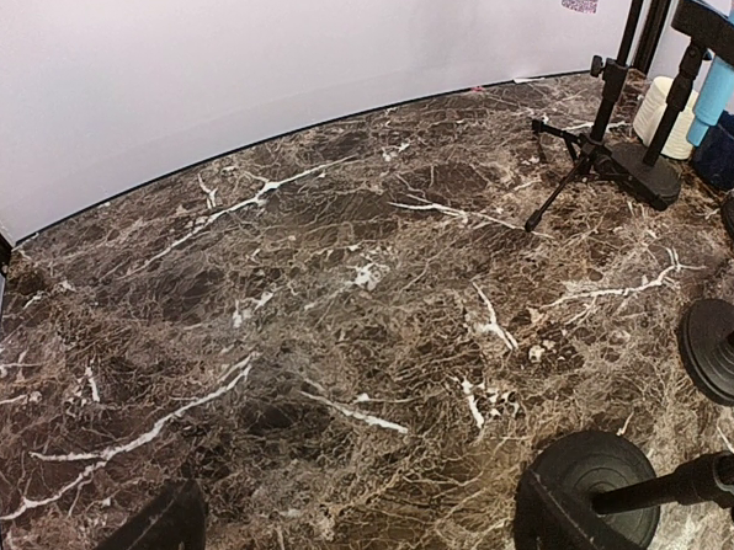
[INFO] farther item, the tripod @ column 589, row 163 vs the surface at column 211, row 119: surface at column 211, row 119
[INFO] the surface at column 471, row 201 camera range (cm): 42.7
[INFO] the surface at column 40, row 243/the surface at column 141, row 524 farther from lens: surface at column 40, row 243
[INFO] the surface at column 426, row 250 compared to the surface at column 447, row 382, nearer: surface at column 447, row 382
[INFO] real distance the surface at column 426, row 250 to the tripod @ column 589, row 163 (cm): 21.5
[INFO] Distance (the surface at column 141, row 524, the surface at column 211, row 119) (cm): 49.9
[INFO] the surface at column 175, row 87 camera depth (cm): 42.3
